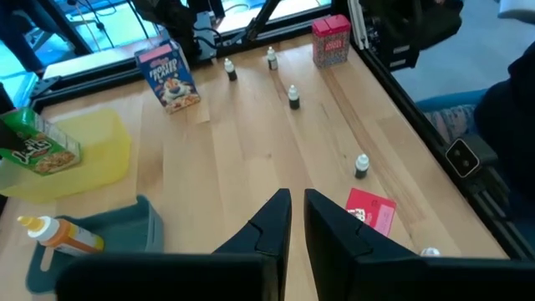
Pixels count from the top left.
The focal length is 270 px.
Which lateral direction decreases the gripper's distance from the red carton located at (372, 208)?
Right
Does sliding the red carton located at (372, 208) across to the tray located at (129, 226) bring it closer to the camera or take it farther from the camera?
Farther
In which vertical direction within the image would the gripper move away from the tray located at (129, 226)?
Up
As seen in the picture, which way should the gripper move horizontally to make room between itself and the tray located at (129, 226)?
Right
